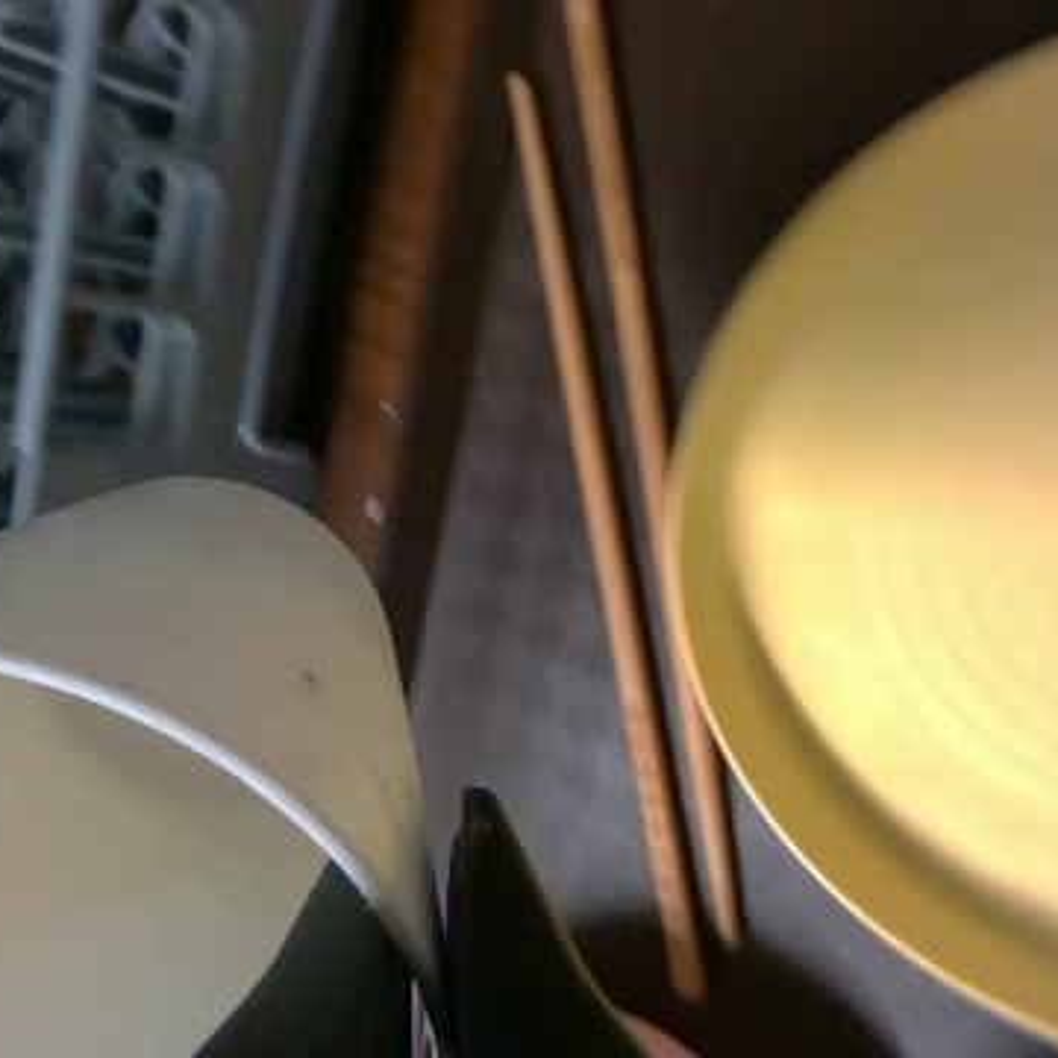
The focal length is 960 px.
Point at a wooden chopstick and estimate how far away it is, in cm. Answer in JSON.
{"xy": [650, 759], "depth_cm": 24.1}
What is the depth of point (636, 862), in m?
0.249
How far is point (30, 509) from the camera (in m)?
0.239
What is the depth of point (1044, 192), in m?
0.184
